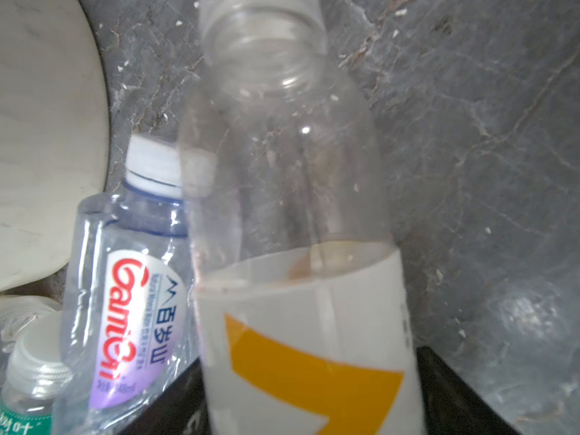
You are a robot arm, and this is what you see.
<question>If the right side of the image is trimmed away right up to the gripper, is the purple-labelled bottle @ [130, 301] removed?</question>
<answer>no</answer>
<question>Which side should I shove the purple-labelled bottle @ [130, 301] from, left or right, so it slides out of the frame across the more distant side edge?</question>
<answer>left</answer>
